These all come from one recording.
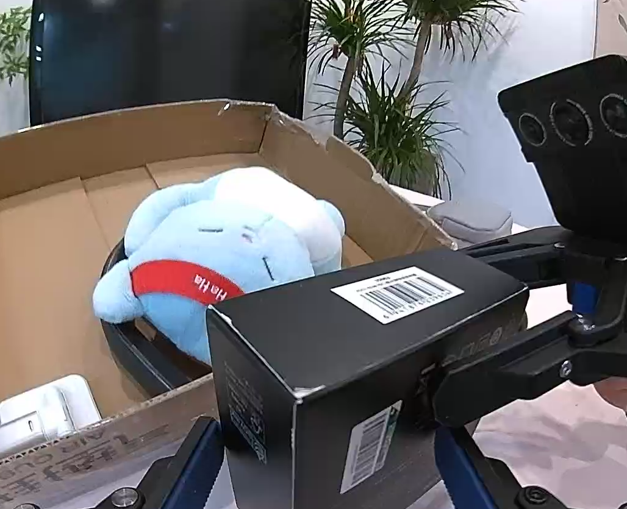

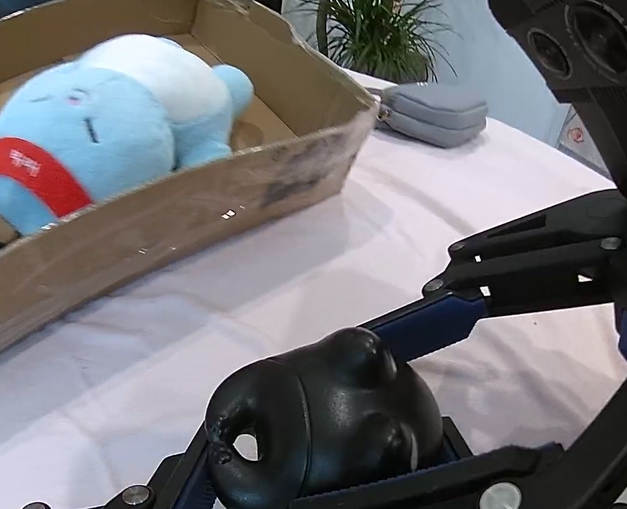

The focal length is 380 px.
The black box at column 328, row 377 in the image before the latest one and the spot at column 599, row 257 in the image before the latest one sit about 141 millimetres from each other.
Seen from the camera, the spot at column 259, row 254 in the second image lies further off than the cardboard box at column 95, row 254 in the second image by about 77 millimetres.
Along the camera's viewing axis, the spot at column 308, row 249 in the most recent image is 240 millimetres out.
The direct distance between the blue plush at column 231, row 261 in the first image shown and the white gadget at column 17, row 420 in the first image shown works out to 153 millimetres.
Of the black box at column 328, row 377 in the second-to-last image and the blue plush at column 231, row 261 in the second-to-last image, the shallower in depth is the black box.
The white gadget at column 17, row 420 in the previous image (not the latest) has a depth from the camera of 141 millimetres.
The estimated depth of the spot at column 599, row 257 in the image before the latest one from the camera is 130 millimetres.
